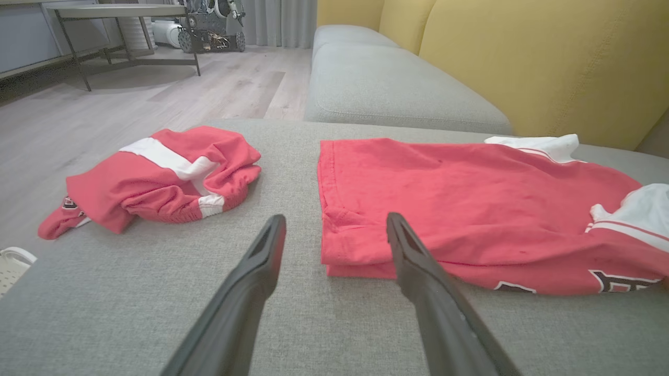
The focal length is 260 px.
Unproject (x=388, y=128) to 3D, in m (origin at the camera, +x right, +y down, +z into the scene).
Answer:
(0.098, -0.130, 0.468)

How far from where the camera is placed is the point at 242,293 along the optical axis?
69mm

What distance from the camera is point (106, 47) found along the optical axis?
2.033m

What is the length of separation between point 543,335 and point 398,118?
0.539 meters

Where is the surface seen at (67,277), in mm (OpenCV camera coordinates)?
(-223, 65, 201)

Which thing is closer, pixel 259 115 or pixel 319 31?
pixel 259 115

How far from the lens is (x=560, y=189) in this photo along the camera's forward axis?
308 millimetres

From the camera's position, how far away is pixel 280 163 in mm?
333

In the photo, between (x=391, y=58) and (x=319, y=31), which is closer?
(x=391, y=58)

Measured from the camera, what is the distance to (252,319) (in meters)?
0.070

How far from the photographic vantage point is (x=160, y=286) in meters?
0.196

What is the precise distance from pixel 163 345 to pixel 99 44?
2851mm

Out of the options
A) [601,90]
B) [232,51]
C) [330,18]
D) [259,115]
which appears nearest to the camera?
[601,90]

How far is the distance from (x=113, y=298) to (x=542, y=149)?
1.704 ft

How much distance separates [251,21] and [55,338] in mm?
3944

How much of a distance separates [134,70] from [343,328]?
2713mm

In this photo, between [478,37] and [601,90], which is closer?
[601,90]

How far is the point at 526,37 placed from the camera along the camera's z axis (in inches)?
27.42

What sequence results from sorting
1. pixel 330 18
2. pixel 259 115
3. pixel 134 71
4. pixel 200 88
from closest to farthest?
pixel 259 115, pixel 200 88, pixel 134 71, pixel 330 18

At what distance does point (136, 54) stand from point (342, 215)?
3.252 meters

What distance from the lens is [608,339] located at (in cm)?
18.5

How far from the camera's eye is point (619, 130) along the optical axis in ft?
1.983

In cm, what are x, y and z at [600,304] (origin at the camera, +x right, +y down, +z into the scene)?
(22.5, 8.9, 20.4)
